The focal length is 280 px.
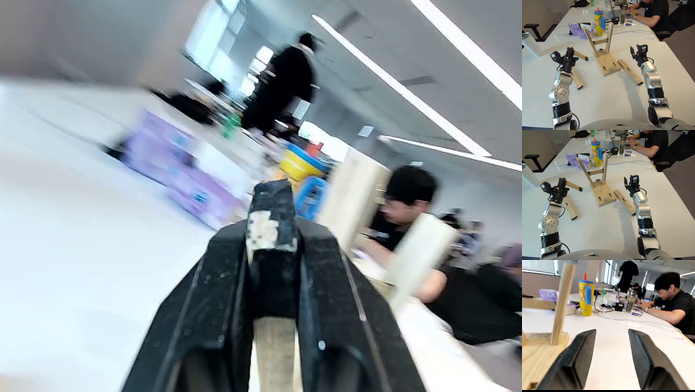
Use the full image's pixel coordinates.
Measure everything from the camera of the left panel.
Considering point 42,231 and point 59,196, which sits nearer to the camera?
point 42,231

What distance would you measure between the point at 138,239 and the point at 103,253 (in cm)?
5.8

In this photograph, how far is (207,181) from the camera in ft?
1.731

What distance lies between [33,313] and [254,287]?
0.813ft

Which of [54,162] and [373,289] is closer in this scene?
[373,289]

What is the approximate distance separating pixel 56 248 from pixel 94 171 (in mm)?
209

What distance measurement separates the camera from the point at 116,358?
0.744 ft

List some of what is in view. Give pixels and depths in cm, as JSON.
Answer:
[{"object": "bar", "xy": [275, 357], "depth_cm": 7.9}]

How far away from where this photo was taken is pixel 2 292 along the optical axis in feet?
0.738

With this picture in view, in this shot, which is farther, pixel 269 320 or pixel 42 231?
pixel 42 231

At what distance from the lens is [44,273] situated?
260 millimetres

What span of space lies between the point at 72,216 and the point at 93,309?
0.144m

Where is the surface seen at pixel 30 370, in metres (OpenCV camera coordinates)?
(-0.159, 0.120, 0.189)

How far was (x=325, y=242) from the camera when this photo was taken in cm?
7.1

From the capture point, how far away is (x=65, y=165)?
0.434 meters

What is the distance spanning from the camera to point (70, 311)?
24.1 cm

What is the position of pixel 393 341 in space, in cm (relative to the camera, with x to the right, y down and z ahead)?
(2.6, 2.8, 5.2)

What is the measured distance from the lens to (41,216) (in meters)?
0.319
